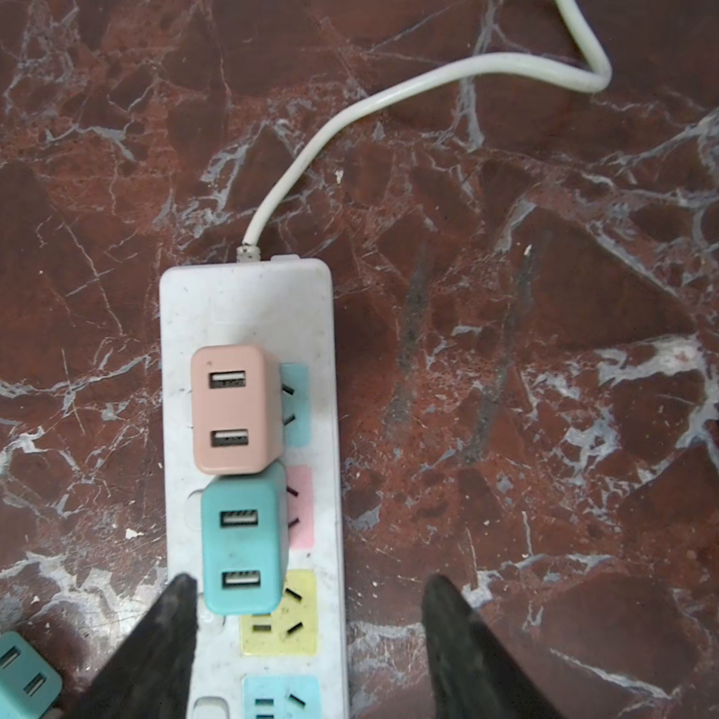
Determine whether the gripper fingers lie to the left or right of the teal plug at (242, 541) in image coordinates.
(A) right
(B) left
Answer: A
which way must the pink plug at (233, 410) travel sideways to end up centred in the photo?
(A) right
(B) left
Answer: A
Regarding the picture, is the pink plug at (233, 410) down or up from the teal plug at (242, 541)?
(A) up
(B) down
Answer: A
